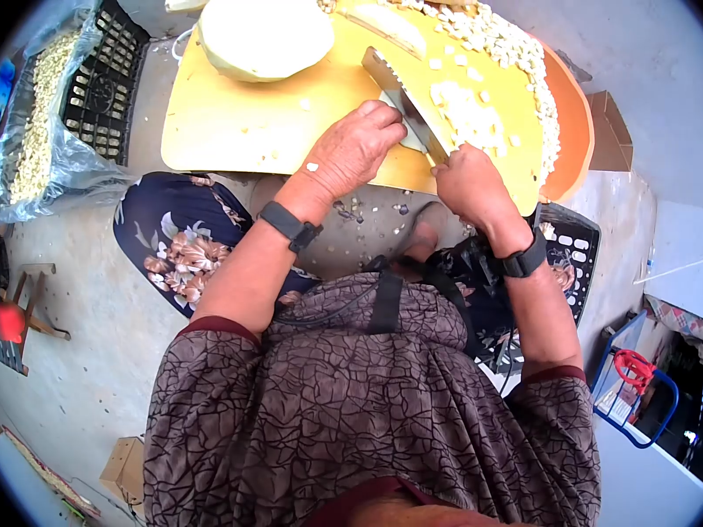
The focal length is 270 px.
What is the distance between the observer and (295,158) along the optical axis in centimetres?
30.8

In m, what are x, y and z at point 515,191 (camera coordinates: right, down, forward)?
(0.276, -0.123, 0.384)

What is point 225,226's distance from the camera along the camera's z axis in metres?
0.283

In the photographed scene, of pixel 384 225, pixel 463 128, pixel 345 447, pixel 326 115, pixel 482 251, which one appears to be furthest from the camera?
pixel 384 225

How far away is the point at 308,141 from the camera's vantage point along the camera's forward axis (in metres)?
0.305

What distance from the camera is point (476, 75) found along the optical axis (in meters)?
0.310

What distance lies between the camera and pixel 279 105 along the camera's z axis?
0.931 feet

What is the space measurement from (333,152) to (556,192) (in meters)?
0.778

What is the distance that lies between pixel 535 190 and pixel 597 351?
64.10 inches

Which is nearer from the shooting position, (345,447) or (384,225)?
(345,447)

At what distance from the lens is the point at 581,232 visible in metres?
0.626

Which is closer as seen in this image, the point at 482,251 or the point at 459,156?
the point at 459,156

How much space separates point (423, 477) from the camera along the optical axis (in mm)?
142

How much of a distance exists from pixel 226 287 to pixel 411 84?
34.7 centimetres

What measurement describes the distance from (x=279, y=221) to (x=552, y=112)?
78.0 centimetres

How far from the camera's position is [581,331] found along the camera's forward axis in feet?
3.463

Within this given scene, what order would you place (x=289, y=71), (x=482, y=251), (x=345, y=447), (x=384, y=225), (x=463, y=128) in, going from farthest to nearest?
1. (x=384, y=225)
2. (x=463, y=128)
3. (x=482, y=251)
4. (x=289, y=71)
5. (x=345, y=447)

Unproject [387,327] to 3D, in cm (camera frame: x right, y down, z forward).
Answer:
(4.2, 7.5, 30.7)

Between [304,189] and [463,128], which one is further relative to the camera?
[463,128]

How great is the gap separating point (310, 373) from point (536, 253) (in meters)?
0.232

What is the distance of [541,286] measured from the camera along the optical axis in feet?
0.707

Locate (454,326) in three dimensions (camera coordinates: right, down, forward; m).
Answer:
(0.133, 0.081, 0.324)

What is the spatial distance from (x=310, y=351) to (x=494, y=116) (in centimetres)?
41.8
